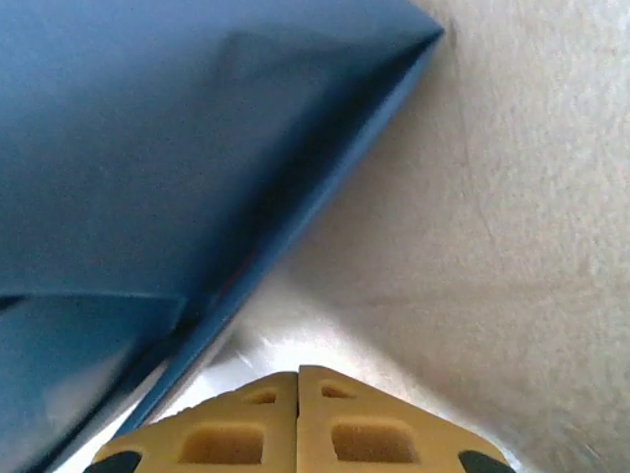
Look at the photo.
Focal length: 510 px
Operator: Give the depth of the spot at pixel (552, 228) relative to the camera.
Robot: Approximately 6.7 cm.
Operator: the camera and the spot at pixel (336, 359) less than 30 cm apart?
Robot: Yes.
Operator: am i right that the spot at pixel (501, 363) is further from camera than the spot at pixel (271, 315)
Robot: No.
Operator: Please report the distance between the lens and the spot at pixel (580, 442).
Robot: Approximately 7.7 cm.
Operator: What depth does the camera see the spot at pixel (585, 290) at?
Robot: Approximately 6.7 cm.
